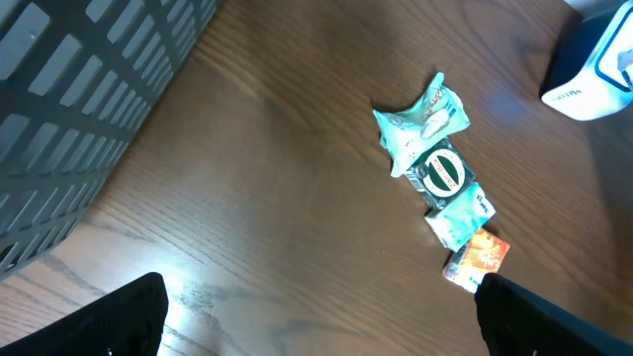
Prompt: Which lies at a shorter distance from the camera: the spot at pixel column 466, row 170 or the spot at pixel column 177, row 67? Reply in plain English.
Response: Looks like the spot at pixel column 177, row 67.

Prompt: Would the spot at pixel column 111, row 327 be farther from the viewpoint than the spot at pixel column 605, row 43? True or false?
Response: false

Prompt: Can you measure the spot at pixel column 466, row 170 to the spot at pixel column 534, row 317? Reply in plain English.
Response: Around 34.3 centimeters.

